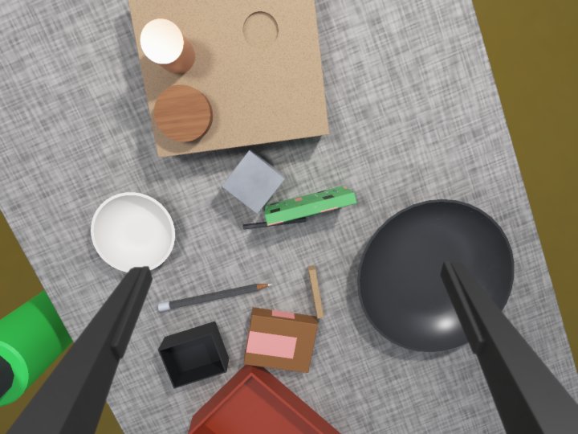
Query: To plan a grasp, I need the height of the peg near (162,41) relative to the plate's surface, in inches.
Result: 2 inches
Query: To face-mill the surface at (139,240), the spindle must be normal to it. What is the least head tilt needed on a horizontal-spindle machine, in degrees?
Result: 90 degrees
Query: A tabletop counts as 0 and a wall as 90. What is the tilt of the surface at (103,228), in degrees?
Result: 55 degrees
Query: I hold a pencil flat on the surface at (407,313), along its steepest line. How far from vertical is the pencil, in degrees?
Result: 64 degrees
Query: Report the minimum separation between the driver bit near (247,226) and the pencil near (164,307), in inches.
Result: 3 inches
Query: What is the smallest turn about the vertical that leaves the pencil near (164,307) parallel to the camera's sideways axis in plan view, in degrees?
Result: 11 degrees
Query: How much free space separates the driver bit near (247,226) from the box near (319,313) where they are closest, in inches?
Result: 2 inches
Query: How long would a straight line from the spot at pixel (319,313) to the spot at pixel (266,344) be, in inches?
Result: 3 inches
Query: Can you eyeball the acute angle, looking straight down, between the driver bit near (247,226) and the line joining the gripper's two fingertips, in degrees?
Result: 5 degrees
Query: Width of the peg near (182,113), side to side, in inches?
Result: 2 inches
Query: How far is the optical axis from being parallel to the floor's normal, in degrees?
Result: 11 degrees
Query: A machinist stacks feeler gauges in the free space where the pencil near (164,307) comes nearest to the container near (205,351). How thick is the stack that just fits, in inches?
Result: 1 inch
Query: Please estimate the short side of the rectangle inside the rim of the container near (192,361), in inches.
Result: 2 inches
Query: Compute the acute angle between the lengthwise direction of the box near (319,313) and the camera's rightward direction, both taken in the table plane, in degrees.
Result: 80 degrees
